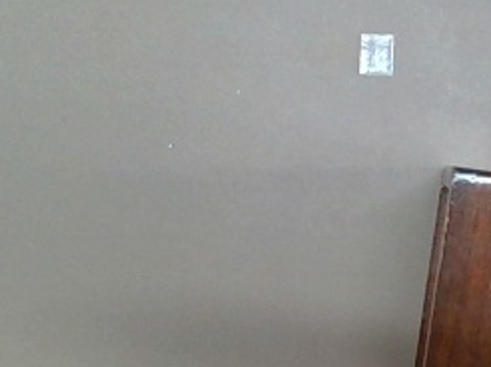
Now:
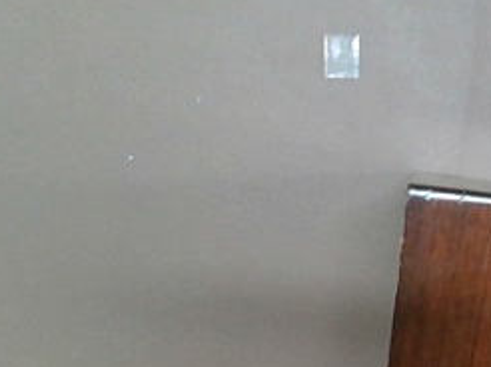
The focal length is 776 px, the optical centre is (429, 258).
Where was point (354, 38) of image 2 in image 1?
[389, 38]
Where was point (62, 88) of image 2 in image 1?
[108, 78]
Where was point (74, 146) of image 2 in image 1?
[117, 134]
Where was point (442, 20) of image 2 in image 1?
[474, 23]
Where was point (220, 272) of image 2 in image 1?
[253, 259]
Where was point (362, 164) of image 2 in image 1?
[393, 159]
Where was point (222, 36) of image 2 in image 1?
[263, 33]
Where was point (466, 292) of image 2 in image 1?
out of view
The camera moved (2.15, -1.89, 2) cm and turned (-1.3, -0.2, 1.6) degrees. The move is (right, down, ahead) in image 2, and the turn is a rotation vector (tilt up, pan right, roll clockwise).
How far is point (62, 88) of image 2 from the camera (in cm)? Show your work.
In image 1: (108, 78)
Lens distortion: small
Without the rotation = (108, 78) rotated by (1.3, 0.2, -1.6) degrees = (104, 69)
Parallax in x = 104 − 62 = 42 px
Pixels from centre = 104 − 429 = -325 px
Depth = (focal length × move right − pixels from centre × move ahead) / parallax = (776 × 2.15 − (-325) × 2) / 42 = (1668.4 − (-650)) / 42 = 2318.4 / 42 = 55.2 cm
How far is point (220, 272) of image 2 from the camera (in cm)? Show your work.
In image 1: (253, 259)
Lens distortion: small
Without the rotation = (253, 259) rotated by (1.3, 0.2, -1.6) degrees = (256, 246)
Parallax in x = 256 − 220 = 36 px
Pixels from centre = 256 − 429 = -173 px
Depth = (focal length × move right − pixels from centre × move ahead) / parallax = (776 × 2.15 − (-173) × 2) / 36 = (1668.4 − (-346)) / 36 = 2014.4 / 36 = 56.0 cm
